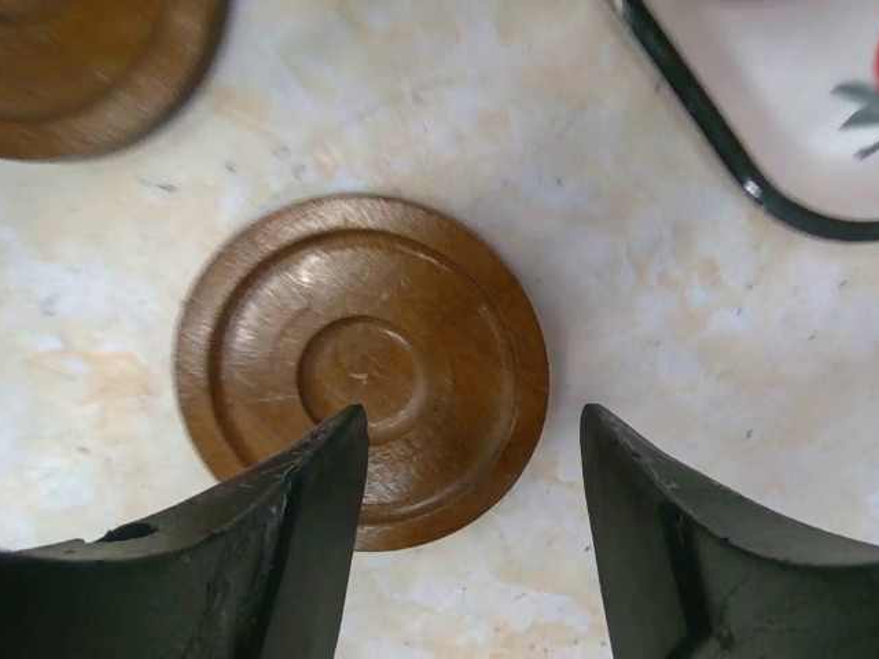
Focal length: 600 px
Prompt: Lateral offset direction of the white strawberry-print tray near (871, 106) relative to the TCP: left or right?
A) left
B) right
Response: B

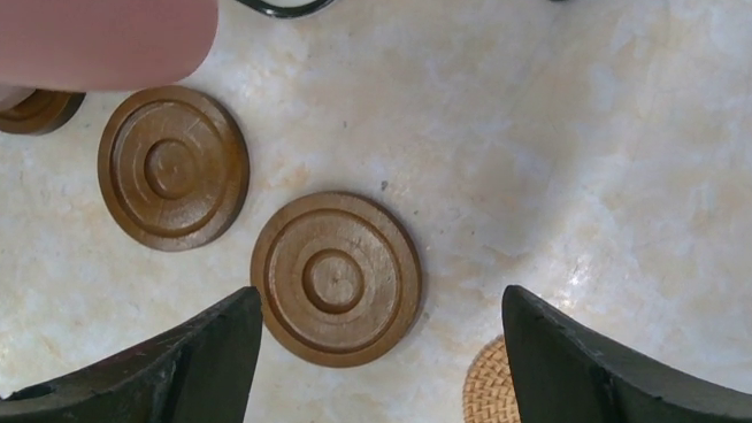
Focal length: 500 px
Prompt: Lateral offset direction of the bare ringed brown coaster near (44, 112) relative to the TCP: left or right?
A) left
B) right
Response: A

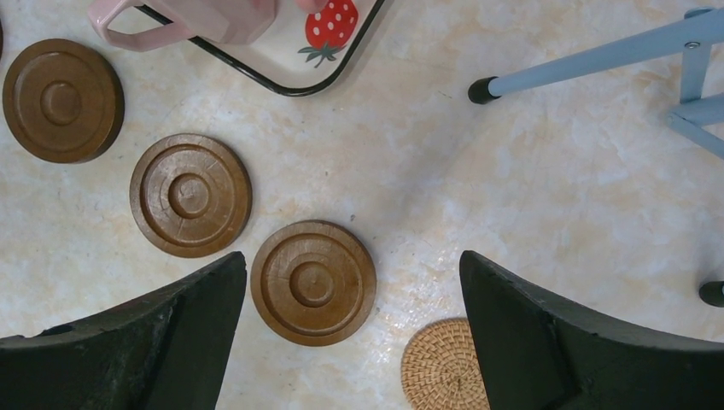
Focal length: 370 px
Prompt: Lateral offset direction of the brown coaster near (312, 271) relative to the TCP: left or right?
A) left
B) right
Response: A

